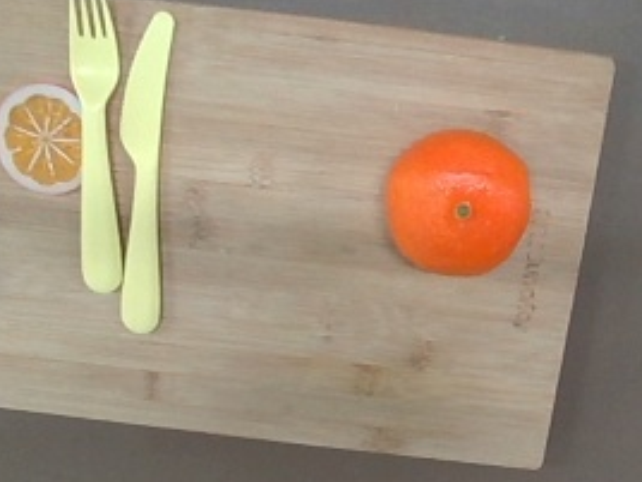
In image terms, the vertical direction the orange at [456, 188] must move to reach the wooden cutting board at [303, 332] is down.
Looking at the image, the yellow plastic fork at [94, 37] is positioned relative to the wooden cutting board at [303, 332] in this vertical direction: up.
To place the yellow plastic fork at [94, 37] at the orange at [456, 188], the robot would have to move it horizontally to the right in the image.
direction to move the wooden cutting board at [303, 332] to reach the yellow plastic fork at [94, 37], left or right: left
